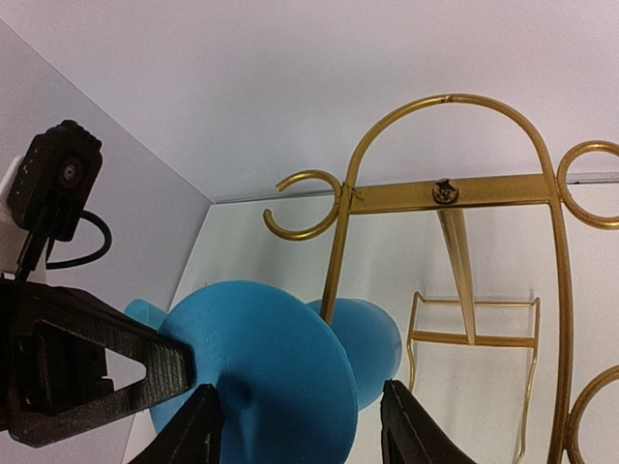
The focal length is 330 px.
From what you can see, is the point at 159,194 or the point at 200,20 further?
the point at 159,194

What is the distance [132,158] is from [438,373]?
661mm

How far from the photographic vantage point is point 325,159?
0.542 metres

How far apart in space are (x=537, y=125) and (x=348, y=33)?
0.269m

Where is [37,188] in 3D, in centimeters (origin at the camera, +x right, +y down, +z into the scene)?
(-11.6, -1.9, 11.3)

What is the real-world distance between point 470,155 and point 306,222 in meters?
0.303

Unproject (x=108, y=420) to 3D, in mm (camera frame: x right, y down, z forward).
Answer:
(-69, 67, 92)

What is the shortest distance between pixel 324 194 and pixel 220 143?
21.5 cm

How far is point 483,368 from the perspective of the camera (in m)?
0.336

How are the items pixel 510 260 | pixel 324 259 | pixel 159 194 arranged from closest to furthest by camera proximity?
pixel 510 260 → pixel 324 259 → pixel 159 194

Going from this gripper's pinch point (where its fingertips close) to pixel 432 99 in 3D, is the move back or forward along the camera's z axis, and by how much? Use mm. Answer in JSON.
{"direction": "forward", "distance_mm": 39}

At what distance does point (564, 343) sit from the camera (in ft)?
0.228

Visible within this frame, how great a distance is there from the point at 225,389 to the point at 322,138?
0.450 m

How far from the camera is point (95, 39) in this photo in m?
0.386

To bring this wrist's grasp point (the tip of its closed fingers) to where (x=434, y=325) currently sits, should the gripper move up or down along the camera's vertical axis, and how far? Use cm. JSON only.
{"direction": "down", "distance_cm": 6.8}

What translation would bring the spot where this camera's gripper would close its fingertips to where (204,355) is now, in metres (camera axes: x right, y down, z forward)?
(-0.032, -0.011, 0.009)

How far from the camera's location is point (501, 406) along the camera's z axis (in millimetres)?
301

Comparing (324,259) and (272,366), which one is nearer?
(272,366)

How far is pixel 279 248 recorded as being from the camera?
59.8 cm

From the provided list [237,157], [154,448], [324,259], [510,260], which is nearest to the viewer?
[154,448]

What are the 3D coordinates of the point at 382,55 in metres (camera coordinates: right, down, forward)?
(0.092, -0.204, 0.340)

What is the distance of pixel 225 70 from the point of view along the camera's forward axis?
415 millimetres

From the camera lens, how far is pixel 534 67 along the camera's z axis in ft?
0.916

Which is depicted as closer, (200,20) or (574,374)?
(574,374)

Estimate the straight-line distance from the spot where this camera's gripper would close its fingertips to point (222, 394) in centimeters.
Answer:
2.5

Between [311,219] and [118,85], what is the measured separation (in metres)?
0.424

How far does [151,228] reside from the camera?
2.139ft
